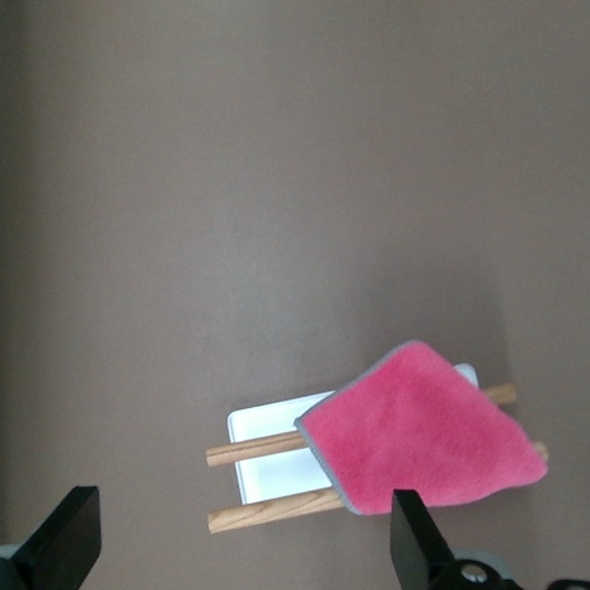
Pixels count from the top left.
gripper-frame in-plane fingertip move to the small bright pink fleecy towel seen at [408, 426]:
Right 10.2 cm and down 3.6 cm.
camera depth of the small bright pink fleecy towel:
34.8 cm.
